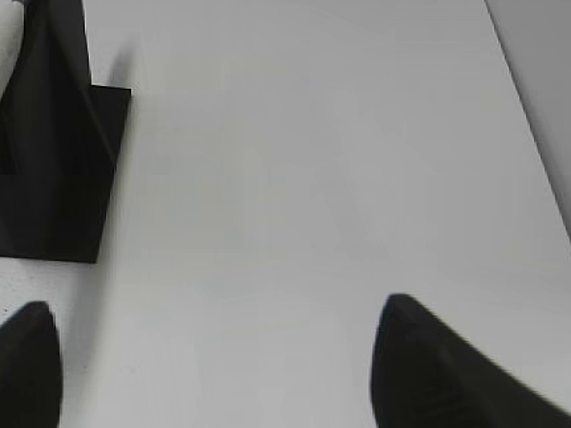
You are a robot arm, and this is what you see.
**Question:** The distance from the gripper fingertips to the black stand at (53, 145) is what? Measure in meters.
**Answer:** 0.286 m

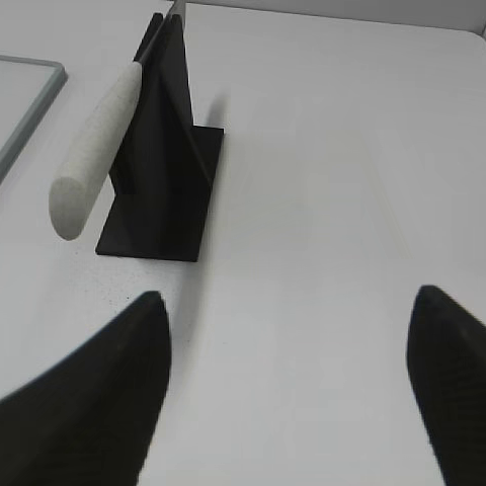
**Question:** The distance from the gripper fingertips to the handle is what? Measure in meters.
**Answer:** 0.165 m

